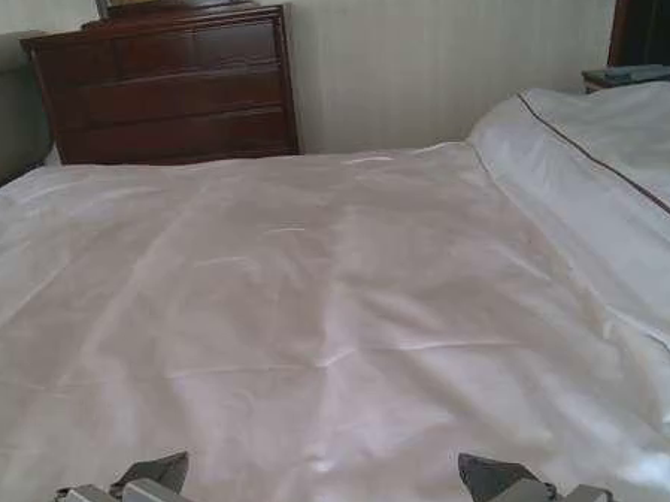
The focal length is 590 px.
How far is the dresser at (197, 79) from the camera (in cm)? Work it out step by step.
Real size ≈ 113.1 cm
Edges: (41, 92), (290, 72)
Size in the image = √((290 - 41)² + (92 - 72)²) = 250 px
Depth = focal length · real size / size in the image = 590 · 113.1 / 250 = 266.9 cm
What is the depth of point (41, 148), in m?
3.02
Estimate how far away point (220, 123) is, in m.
2.67
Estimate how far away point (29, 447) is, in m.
0.50
